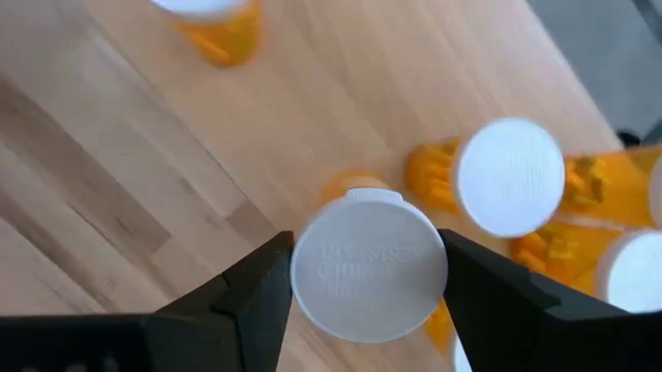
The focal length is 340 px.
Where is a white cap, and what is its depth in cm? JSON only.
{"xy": [368, 258], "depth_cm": 9.0}
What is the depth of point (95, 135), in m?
0.29
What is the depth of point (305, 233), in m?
0.09
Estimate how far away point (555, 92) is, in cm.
19.2
